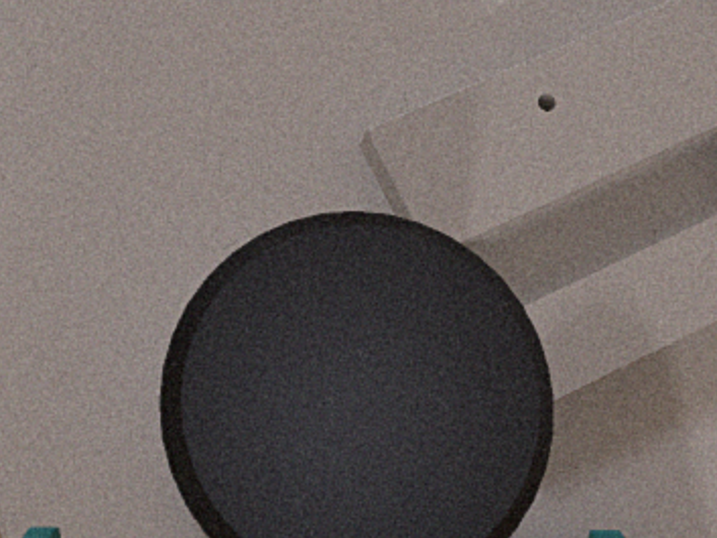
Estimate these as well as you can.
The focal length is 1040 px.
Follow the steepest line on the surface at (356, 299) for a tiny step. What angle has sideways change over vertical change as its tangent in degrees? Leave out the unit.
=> 90
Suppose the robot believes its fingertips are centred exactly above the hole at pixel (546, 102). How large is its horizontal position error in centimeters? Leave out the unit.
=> 15.2
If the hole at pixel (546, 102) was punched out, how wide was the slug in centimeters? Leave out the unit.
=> 0.6
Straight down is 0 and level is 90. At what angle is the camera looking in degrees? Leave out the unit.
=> 17
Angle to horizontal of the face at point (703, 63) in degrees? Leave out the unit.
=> 0
